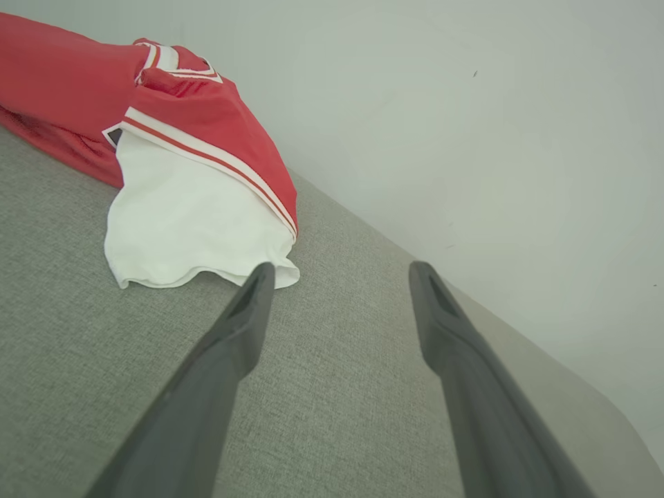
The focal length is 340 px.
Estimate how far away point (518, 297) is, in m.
0.705
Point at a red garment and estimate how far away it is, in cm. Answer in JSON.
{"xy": [65, 87], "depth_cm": 21.5}
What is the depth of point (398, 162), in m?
0.587
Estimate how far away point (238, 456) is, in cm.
17.1
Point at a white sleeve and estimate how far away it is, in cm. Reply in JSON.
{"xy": [191, 223], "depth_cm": 22.9}
